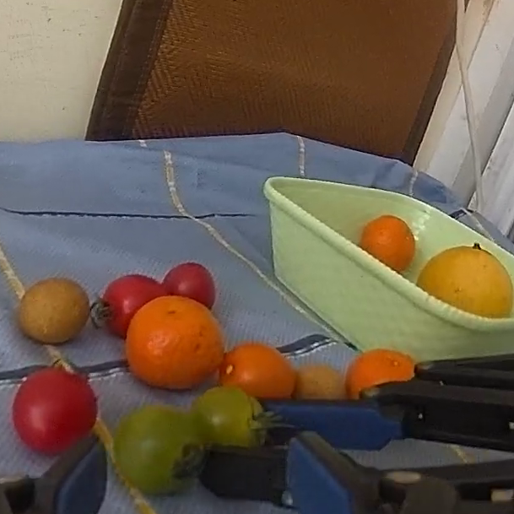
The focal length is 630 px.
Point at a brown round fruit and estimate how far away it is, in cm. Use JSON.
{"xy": [53, 310], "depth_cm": 24.8}
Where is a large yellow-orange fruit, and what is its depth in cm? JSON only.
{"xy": [470, 279], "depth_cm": 34.5}
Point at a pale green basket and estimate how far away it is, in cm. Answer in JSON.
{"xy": [367, 302], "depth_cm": 31.4}
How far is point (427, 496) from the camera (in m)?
0.091
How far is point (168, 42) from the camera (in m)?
0.453
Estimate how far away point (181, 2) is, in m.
0.438
